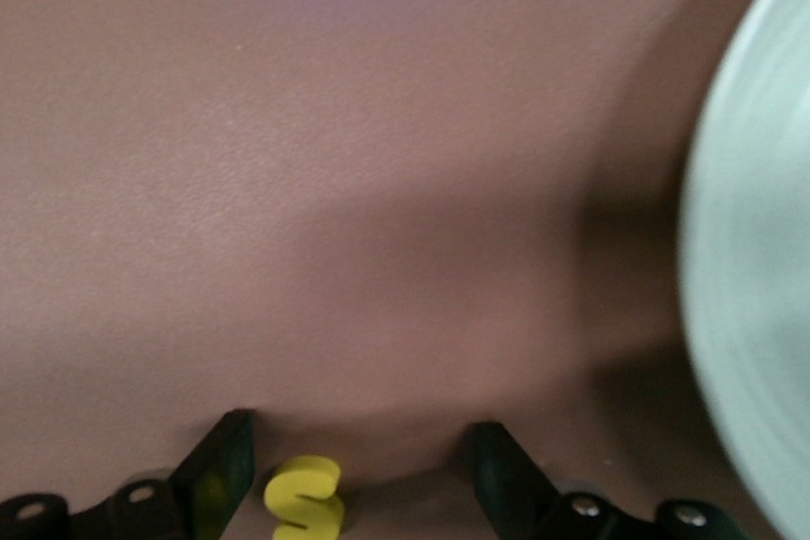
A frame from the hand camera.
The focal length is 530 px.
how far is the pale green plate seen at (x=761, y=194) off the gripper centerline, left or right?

Approximately 9.5 cm to the right.

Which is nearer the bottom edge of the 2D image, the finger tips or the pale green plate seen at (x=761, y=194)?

The finger tips are closer to the bottom edge than the pale green plate seen at (x=761, y=194).

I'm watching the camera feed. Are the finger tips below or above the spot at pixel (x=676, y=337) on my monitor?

The finger tips appear below the spot at pixel (x=676, y=337) in the picture.

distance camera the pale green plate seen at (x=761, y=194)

The depth is 12.4 cm.

